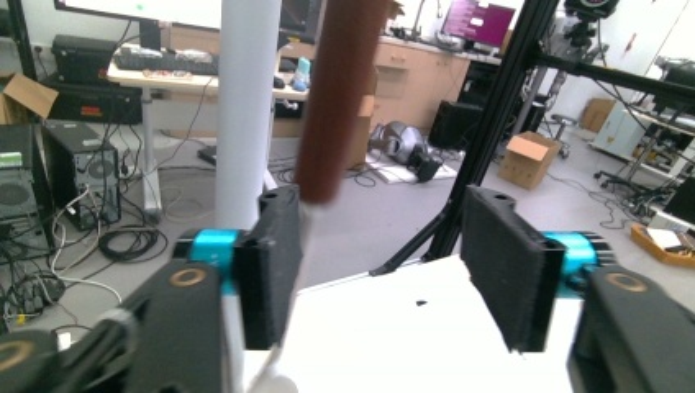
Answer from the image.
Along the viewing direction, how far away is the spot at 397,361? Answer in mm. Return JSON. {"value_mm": 436}
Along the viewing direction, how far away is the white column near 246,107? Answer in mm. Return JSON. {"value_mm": 129}
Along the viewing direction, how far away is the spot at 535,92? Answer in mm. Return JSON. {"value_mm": 3323}
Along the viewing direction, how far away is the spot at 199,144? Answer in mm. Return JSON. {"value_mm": 2332}
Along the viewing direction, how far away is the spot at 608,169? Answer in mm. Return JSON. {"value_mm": 3899}
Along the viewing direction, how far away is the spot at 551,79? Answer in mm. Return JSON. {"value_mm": 3513}
